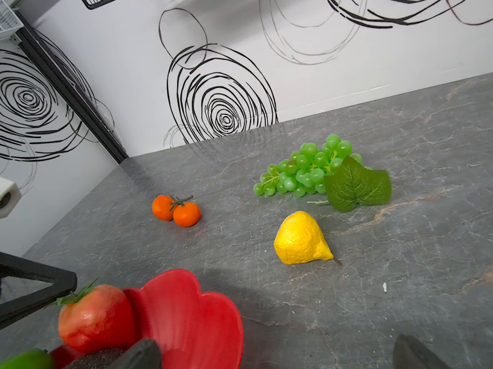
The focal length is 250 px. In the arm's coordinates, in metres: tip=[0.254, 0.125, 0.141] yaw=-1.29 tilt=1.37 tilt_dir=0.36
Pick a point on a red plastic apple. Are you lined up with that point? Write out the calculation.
Red plastic apple: at (97, 317)
Going straight down, the gripper lands: below the picture
Gap right in the picture ≈ -0.200 m
Gap up in the picture ≈ 0.082 m
Picture right, in the arm's axes = (cos(yaw), sin(yaw)) = (cos(-1.29), sin(-1.29)) = (0.277, -0.961)
Picture up, in the arm's axes = (-sin(yaw), cos(yaw)) = (0.961, 0.277)
Move = gap right × picture right + gap up × picture up = -0.200 × (0.277, -0.961) + 0.082 × (0.961, 0.277) = (0.023, 0.215) m
New position = tip + move = (0.254, 0.125) + (0.023, 0.215) = (0.277, 0.340) m
Distance to move = √(0.023² + 0.215²) = 0.216 m
Lined up (within 0.02 m)? 0.216 ≥ 0.02, so no
